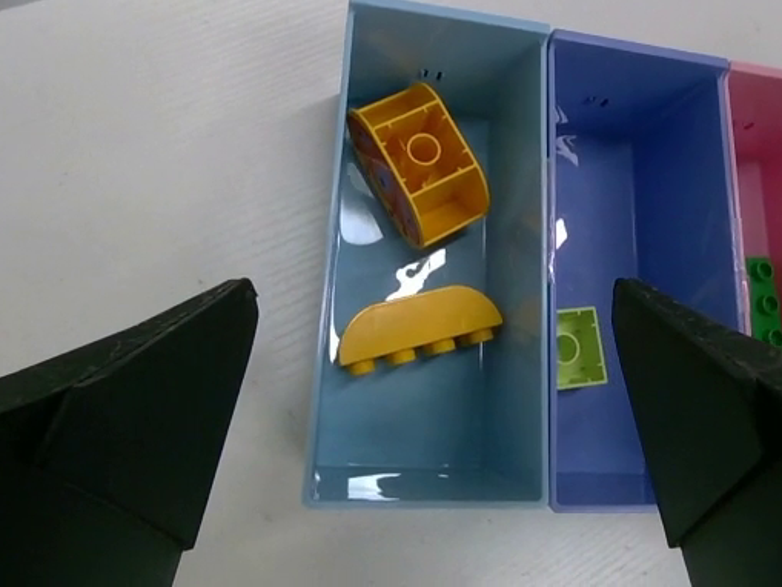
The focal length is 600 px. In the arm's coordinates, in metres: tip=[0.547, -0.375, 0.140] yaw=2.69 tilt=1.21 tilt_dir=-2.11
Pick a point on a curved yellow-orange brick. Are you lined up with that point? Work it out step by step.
Curved yellow-orange brick: pixel (420, 329)
Where the gripper would land, going straight down: (390, 333)
Error right in the image ≈ 0.012 m
Error up in the image ≈ 0.001 m
Image right, in the arm's axes = (cos(yaw), sin(yaw)) = (cos(2.69), sin(2.69)) = (-0.900, 0.436)
Image up, in the arm's axes = (-sin(yaw), cos(yaw)) = (-0.436, -0.900)
Move = error right × image right + error up × image up = 0.012 × (-0.900, 0.436) + 0.001 × (-0.436, -0.900) = (-0.011, 0.004) m
New position = tip + move = (0.547, -0.375) + (-0.011, 0.004) = (0.536, -0.371) m
Distance to move = √((-0.011)² + 0.004²) = 0.012 m
Lined up (within 0.02 m)? 0.012 < 0.02, so yes
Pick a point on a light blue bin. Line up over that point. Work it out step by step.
Light blue bin: pixel (420, 451)
Where the gripper would land, going straight down: (390, 333)
Error right in the image ≈ 0.017 m
Error up in the image ≈ -0.043 m
Image right, in the arm's axes = (cos(yaw), sin(yaw)) = (cos(2.69), sin(2.69)) = (-0.900, 0.436)
Image up, in the arm's axes = (-sin(yaw), cos(yaw)) = (-0.436, -0.900)
Move = error right × image right + error up × image up = 0.017 × (-0.900, 0.436) + (-0.043) × (-0.436, -0.900) = (0.003, 0.046) m
New position = tip + move = (0.547, -0.375) + (0.003, 0.046) = (0.550, -0.329) m
Distance to move = √(0.003² + 0.046²) = 0.046 m
Lined up already (within 0.02 m)? 0.046 ≥ 0.02, so no
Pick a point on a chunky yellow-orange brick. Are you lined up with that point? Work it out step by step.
Chunky yellow-orange brick: pixel (420, 163)
Where the gripper would land, going straight down: (390, 333)
Error right in the image ≈ 0.009 m
Error up in the image ≈ 0.062 m
Image right, in the arm's axes = (cos(yaw), sin(yaw)) = (cos(2.69), sin(2.69)) = (-0.900, 0.436)
Image up, in the arm's axes = (-sin(yaw), cos(yaw)) = (-0.436, -0.900)
Move = error right × image right + error up × image up = 0.009 × (-0.900, 0.436) + 0.062 × (-0.436, -0.900) = (-0.035, -0.052) m
New position = tip + move = (0.547, -0.375) + (-0.035, -0.052) = (0.512, -0.427) m
Distance to move = √((-0.035)² + (-0.052)²) = 0.063 m
Lined up (within 0.02 m)? 0.063 ≥ 0.02, so no
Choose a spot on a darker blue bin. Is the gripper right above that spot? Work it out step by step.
Darker blue bin: pixel (633, 218)
Where the gripper would land, going straight down: (390, 333)
Error right in the image ≈ 0.121 m
Error up in the image ≈ 0.061 m
Image right, in the arm's axes = (cos(yaw), sin(yaw)) = (cos(2.69), sin(2.69)) = (-0.900, 0.436)
Image up, in the arm's axes = (-sin(yaw), cos(yaw)) = (-0.436, -0.900)
Move = error right × image right + error up × image up = 0.121 × (-0.900, 0.436) + 0.061 × (-0.436, -0.900) = (-0.135, -0.002) m
New position = tip + move = (0.547, -0.375) + (-0.135, -0.002) = (0.412, -0.377) m
Distance to move = √((-0.135)² + (-0.002)²) = 0.135 m
Lined up (within 0.02 m)? 0.135 ≥ 0.02, so no
